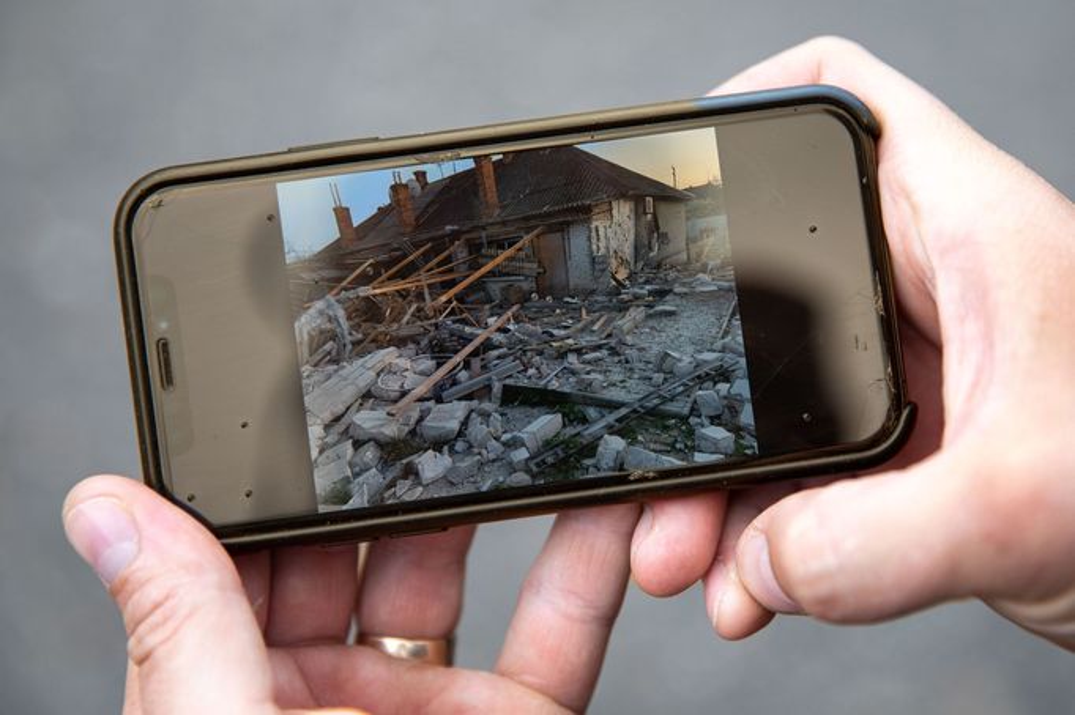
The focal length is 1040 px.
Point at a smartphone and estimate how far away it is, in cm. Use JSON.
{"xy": [513, 320], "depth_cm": 19.9}
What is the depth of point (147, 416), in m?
0.196
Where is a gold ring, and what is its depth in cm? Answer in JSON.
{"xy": [413, 648], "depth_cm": 22.4}
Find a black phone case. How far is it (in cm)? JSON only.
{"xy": [536, 495], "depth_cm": 20.0}
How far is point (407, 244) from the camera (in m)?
0.198
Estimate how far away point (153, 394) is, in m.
0.197
